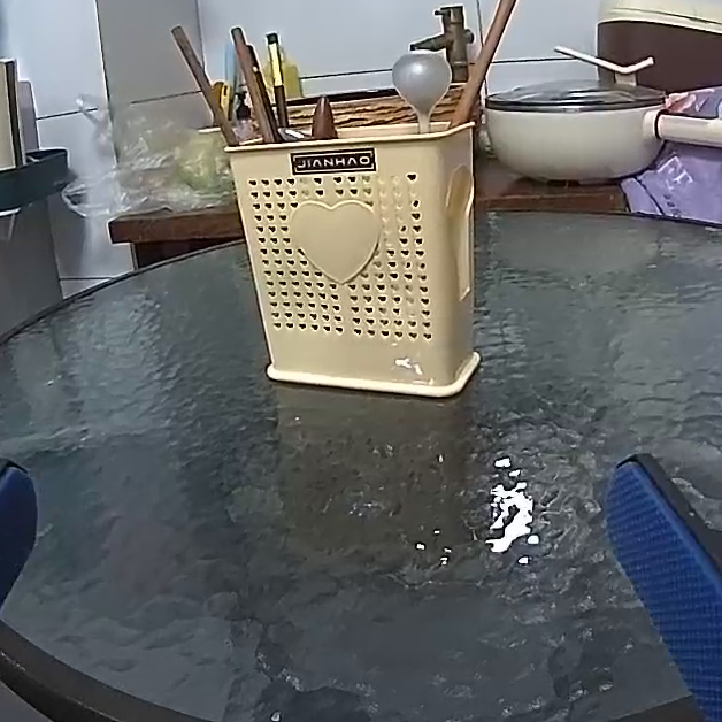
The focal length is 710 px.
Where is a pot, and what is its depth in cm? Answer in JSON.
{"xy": [551, 133], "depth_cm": 92.3}
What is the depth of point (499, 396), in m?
0.406
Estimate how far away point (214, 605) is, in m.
0.259
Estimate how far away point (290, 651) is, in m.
0.229
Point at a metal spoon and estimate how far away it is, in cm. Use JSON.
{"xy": [423, 71], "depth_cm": 41.8}
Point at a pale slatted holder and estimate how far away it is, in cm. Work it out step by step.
Location: (360, 227)
Edges: (251, 262), (471, 257)
Size in pixels = sqrt((471 - 251)^2 + (262 - 257)^2) = 220 px
Physical size: about 13.5 cm
Distance = focal length * physical size / size in pixels = 710 * 13.5 / 220 = 43.6 cm
